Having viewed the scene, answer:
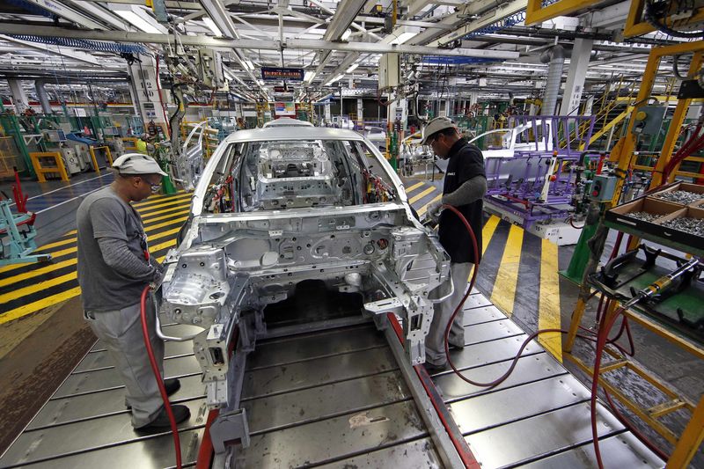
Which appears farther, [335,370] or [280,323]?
[280,323]

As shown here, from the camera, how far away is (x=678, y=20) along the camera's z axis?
5.82 ft

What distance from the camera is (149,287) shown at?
1551 mm

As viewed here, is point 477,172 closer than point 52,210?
Yes

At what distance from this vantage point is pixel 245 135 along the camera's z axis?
259cm

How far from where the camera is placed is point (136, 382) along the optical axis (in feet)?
6.06

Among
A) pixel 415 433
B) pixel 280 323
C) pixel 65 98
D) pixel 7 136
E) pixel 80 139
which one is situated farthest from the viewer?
pixel 65 98

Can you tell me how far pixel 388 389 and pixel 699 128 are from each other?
2837 mm

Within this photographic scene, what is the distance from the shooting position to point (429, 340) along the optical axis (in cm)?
250

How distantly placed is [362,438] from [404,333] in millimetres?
727

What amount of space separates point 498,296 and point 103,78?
1927 centimetres

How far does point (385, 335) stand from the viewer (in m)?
2.78

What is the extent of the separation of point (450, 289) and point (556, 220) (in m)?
4.28

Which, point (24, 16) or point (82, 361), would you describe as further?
point (24, 16)

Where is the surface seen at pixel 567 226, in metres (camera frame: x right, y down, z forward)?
(3.52, -0.13, 5.03)

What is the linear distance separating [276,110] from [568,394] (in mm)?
11847

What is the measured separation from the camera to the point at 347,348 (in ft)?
8.79

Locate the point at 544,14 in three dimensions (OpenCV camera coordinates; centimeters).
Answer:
(144, -165, 231)

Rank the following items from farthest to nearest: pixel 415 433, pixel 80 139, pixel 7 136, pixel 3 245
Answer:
pixel 80 139 > pixel 7 136 > pixel 3 245 > pixel 415 433

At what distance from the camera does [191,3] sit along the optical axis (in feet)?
13.5

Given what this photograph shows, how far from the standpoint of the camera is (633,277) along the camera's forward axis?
1688mm

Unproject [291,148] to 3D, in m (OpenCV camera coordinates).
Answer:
(-1.03, -1.47, 5.24)

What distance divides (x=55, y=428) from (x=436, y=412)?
250 cm
